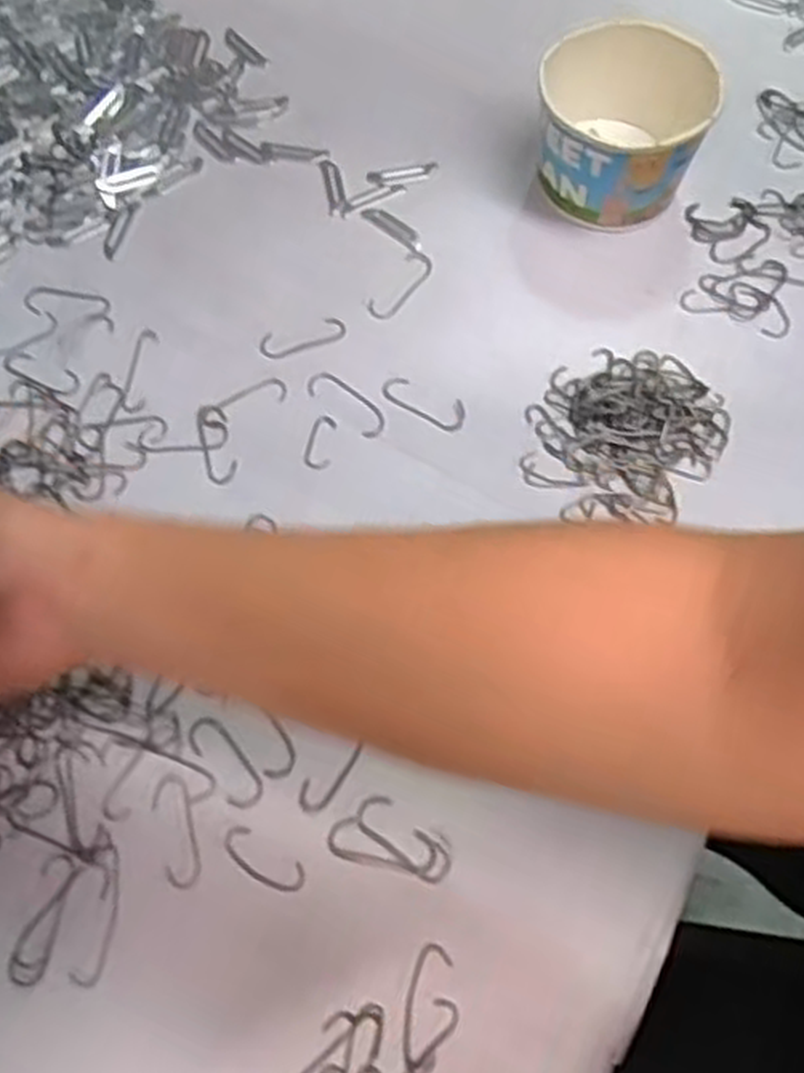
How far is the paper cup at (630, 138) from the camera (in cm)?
52.6
